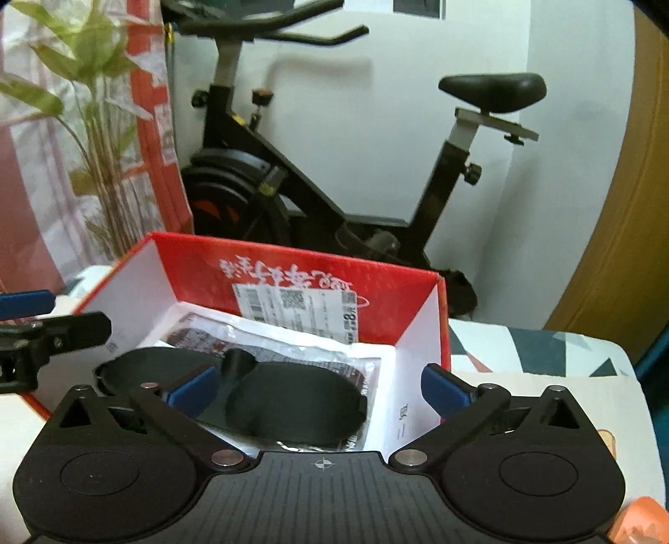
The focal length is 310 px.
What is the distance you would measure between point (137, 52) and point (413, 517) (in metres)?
0.74

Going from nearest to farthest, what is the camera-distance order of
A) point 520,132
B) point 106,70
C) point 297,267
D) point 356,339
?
point 297,267
point 356,339
point 106,70
point 520,132

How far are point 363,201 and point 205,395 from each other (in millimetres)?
991

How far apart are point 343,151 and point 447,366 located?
2.953 feet

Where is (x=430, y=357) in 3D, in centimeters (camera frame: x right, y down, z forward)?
(8.1, 4.8, 21.4)

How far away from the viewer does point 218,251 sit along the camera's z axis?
0.30 metres

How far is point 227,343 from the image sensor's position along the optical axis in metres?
0.30

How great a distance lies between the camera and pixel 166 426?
64 millimetres

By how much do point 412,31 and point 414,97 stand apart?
0.717ft

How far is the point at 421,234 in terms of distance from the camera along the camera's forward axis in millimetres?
748

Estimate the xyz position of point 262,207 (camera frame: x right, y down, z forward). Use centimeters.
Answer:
(-14.7, -22.0, 78.0)

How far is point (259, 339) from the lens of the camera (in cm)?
31.9

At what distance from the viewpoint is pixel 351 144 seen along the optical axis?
2.989 ft

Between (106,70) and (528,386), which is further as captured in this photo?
(106,70)

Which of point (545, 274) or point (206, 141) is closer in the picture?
point (545, 274)

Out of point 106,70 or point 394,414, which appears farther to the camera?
point 106,70

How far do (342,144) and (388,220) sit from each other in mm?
326

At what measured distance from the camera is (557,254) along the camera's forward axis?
513 millimetres

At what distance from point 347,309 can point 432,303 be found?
0.271 feet

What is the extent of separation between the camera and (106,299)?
0.25 meters

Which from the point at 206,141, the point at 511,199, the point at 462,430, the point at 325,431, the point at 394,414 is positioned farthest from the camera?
the point at 511,199

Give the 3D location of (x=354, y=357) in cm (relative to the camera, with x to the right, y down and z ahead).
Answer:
(3.4, 6.3, 30.0)

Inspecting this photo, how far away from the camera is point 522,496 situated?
0.126ft
